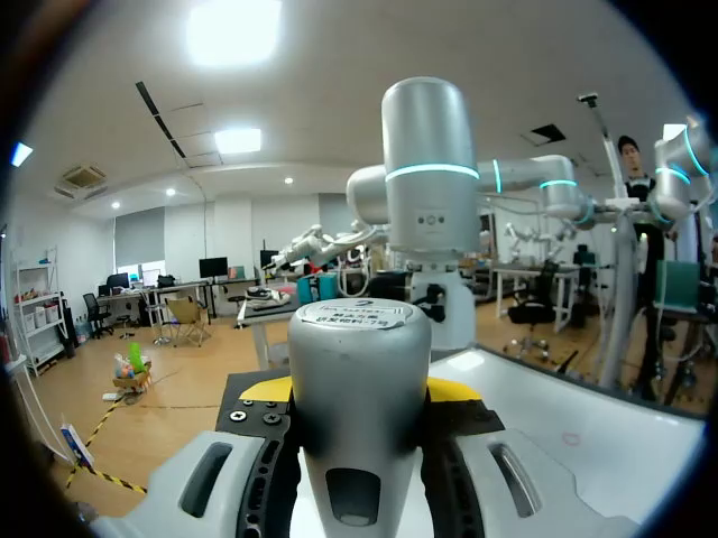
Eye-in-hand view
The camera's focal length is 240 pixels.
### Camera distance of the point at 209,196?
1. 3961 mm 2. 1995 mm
1.

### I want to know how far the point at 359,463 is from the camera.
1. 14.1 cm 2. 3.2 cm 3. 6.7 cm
3.

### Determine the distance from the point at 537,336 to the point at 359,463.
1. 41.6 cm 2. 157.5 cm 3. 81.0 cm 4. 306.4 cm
4.

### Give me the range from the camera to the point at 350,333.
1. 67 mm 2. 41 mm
1.

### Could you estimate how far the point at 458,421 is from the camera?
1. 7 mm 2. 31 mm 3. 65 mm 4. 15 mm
3.

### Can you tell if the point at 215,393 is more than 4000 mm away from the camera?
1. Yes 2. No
2.

